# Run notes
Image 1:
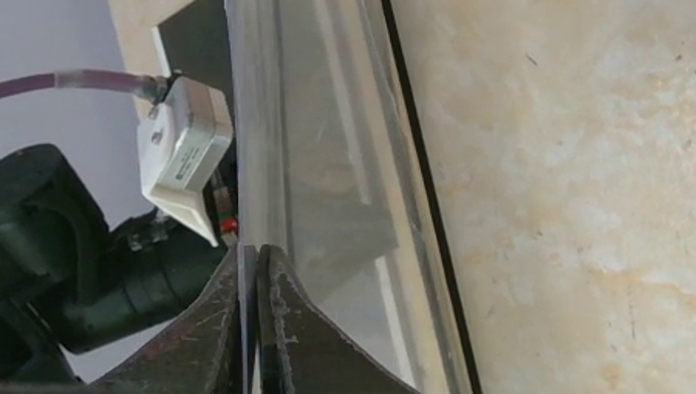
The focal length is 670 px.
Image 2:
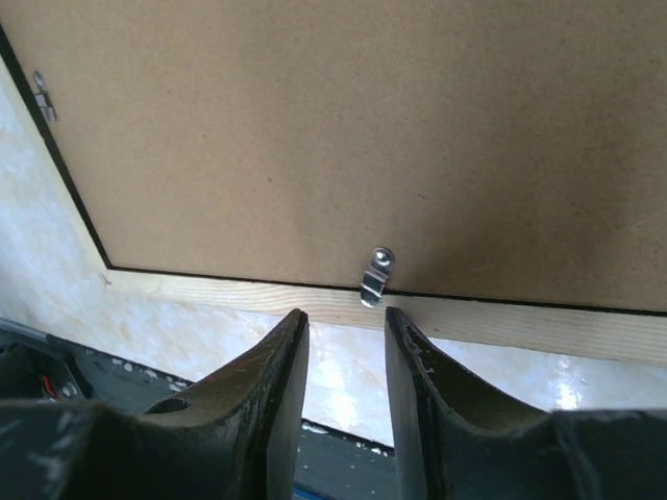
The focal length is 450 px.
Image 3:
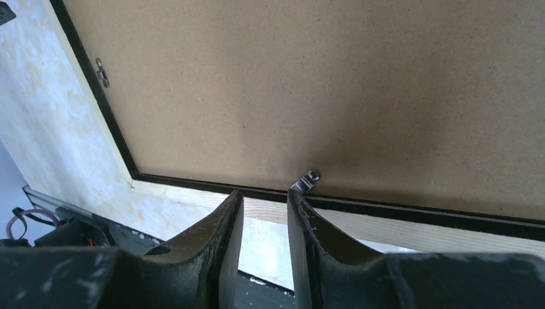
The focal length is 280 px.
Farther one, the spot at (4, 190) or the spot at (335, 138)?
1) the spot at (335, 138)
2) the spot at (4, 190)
2
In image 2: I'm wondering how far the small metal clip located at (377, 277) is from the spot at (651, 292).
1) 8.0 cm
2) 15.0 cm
1
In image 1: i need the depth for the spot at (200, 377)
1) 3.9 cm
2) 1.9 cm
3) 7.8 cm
3
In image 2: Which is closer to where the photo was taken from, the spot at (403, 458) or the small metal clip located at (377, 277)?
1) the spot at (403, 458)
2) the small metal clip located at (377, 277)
1
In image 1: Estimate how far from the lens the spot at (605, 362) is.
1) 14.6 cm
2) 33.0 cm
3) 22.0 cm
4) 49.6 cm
2
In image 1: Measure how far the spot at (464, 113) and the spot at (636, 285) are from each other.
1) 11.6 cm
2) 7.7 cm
1
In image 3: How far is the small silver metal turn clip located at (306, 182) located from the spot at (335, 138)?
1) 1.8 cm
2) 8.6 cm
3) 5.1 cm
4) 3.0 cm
4
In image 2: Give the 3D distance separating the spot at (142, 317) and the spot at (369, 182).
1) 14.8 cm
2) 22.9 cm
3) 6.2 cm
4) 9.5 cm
2
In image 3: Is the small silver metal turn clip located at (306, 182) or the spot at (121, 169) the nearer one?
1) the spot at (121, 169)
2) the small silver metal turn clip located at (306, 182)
2
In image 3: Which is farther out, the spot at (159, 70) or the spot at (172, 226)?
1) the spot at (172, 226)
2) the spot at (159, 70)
1
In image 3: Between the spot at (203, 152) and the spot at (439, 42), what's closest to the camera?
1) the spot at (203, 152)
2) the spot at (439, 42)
2
